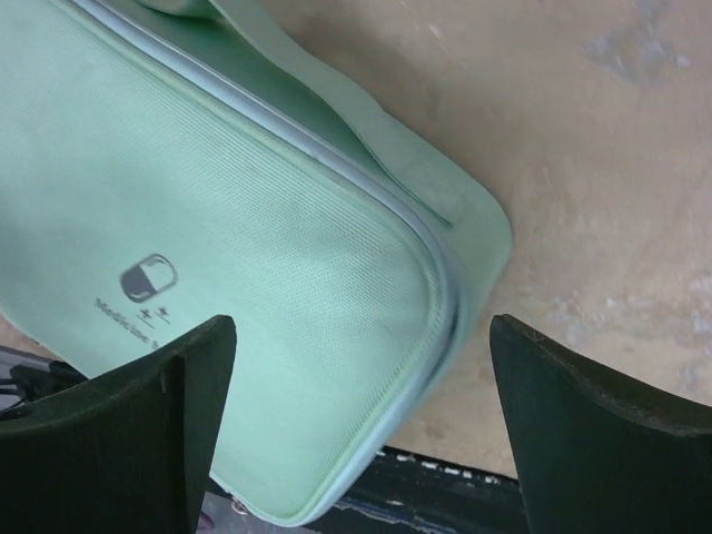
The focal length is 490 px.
Which sits in front relative to the camera, the point at (254, 437) or the point at (593, 109)? -> That would be the point at (593, 109).
What depth does the camera see the point at (676, 27) at? -> Estimated at 17.9 cm.
Is it the point at (80, 211) or the point at (324, 279) that's closer to the camera? -> That's the point at (324, 279).
Which is further into the scene, the point at (336, 147) or the point at (30, 238)? -> The point at (30, 238) sits farther back.
Distance, the point at (254, 437) to the point at (336, 147)? -> Approximately 15.5 cm.
